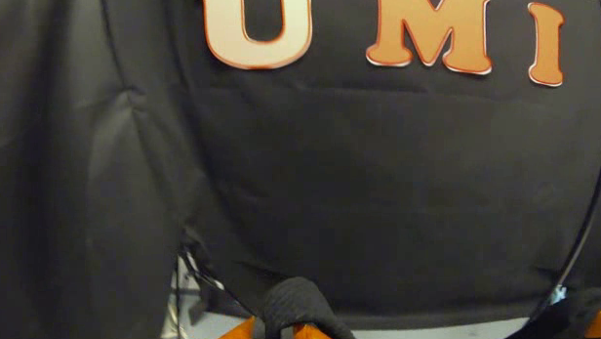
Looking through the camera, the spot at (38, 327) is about 41 centimeters away.
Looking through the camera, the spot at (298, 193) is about 98 centimeters away.
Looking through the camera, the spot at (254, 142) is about 93 centimeters away.
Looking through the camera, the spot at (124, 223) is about 83 centimeters away.
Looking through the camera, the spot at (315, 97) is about 85 centimeters away.
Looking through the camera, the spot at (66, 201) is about 60 centimeters away.
